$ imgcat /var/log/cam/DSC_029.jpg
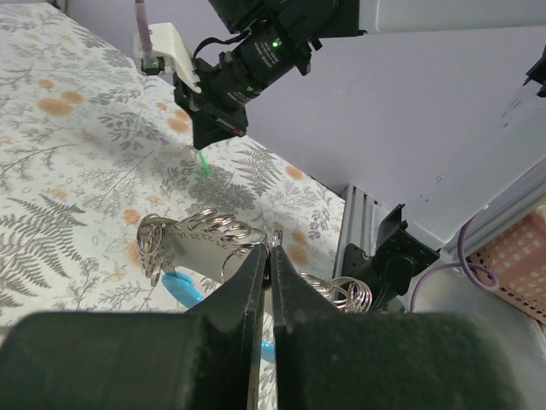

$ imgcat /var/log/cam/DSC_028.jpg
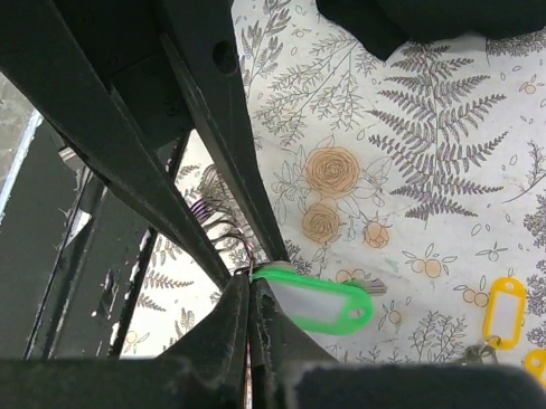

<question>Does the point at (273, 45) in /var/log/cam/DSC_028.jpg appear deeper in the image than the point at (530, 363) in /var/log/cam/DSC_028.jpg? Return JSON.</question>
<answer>{"answer": true}</answer>
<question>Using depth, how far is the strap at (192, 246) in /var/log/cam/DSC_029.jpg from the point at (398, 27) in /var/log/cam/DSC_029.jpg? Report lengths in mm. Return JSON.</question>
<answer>{"answer_mm": 276}</answer>
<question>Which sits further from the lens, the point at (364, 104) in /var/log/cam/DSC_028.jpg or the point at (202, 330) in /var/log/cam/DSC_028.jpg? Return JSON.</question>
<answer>{"answer": "point at (364, 104) in /var/log/cam/DSC_028.jpg"}</answer>
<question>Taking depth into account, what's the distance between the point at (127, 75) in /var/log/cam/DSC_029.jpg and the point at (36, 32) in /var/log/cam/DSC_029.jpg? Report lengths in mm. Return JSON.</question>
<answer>{"answer_mm": 149}</answer>
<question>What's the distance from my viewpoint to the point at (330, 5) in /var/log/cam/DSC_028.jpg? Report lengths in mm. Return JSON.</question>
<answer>{"answer_mm": 361}</answer>
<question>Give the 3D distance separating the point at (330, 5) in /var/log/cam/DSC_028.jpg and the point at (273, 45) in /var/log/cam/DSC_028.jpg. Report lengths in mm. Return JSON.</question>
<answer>{"answer_mm": 54}</answer>
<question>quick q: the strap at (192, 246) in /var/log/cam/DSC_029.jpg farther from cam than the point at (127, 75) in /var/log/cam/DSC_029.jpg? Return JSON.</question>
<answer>{"answer": false}</answer>
